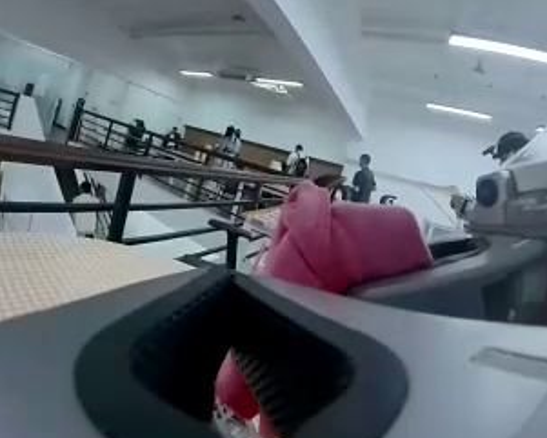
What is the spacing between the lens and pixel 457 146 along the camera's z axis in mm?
6226

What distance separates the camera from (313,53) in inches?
94.81

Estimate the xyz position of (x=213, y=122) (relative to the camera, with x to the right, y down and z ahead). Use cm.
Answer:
(-175.8, -281.3, 759.2)

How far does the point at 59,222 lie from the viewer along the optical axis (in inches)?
136.76

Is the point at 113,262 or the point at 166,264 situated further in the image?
the point at 166,264

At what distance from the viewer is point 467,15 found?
294.4 cm

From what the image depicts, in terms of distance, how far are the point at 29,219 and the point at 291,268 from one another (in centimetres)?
547.7

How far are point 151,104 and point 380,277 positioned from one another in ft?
27.051

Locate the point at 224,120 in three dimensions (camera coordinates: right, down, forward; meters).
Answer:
(-1.408, -2.831, 7.514)

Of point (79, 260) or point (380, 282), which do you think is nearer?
point (380, 282)

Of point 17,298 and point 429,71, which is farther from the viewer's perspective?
point 429,71

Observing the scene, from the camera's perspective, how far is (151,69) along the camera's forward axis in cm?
647.4

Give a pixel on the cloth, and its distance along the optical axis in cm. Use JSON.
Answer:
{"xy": [342, 238], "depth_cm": 14.1}

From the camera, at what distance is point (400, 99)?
648.8 cm

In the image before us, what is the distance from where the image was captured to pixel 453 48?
3.891 meters

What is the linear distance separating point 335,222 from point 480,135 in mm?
8080

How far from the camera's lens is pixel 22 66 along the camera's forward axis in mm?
4205

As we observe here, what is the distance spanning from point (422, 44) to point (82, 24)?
7732 millimetres
